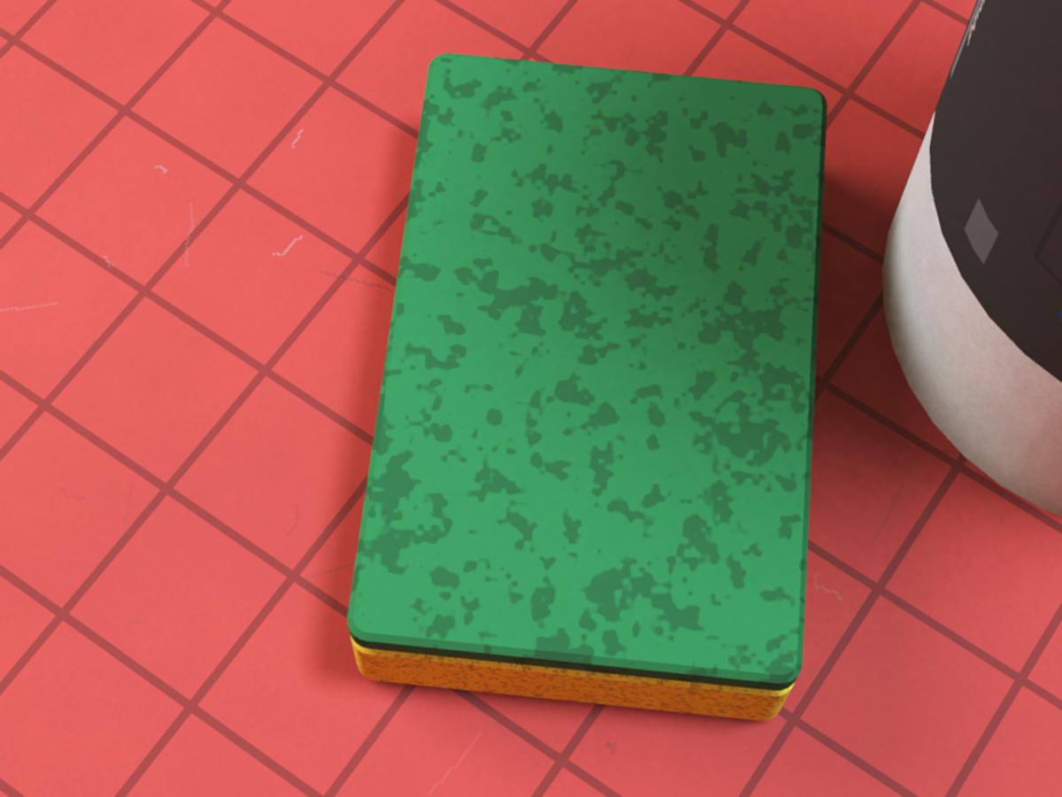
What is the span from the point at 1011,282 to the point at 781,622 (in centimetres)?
6.0

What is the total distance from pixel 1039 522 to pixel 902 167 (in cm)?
7.0

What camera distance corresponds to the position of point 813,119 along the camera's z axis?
0.32 meters

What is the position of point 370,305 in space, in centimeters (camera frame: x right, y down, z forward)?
(-2.8, -1.6, 32.8)

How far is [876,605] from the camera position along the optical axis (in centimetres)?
30.7

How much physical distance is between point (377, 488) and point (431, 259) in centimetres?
4.0

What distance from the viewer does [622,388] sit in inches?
11.63

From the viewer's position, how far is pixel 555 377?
0.971 ft

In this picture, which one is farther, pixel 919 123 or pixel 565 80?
pixel 919 123

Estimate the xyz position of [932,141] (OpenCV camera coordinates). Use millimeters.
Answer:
(62, -40, 294)

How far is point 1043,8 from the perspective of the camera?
0.774ft

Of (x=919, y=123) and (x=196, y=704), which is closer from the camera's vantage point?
(x=196, y=704)

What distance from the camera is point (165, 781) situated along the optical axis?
0.29m

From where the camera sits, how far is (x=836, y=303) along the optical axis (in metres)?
0.33

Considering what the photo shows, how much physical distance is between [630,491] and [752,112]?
71 millimetres

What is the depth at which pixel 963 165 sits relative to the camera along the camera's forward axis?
0.28 metres

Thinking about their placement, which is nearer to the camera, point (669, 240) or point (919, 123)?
point (669, 240)
